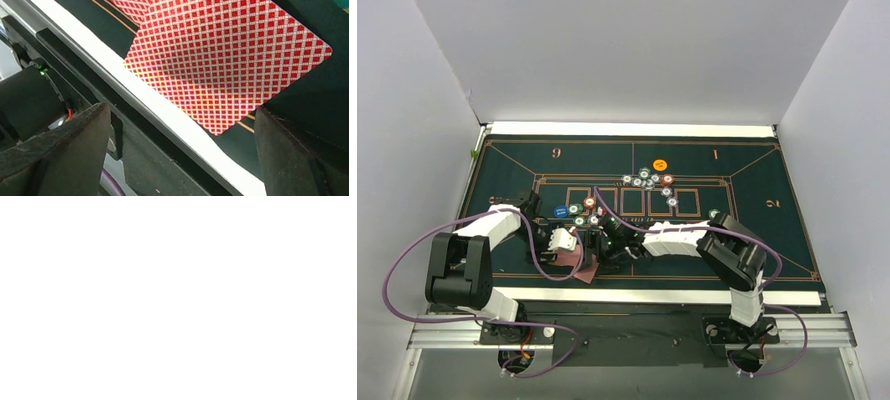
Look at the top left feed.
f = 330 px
[INFO] the fanned cards near [217, 54] from gripper fingertips: 3 centimeters
